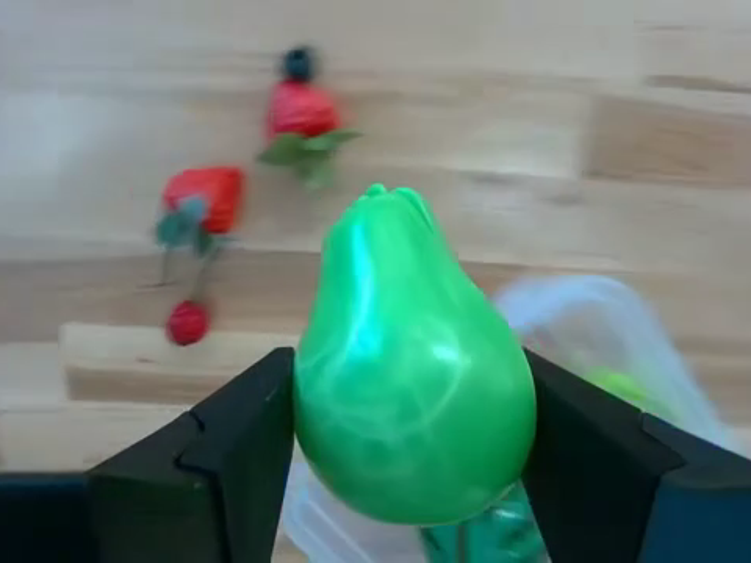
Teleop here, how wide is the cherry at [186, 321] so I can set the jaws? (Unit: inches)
0.8 inches

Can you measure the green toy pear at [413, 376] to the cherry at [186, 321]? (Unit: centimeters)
18.5 centimeters

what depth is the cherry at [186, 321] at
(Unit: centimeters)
24.2 centimeters

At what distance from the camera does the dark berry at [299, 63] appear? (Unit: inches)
8.5 inches

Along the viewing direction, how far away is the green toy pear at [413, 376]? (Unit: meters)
0.082 meters

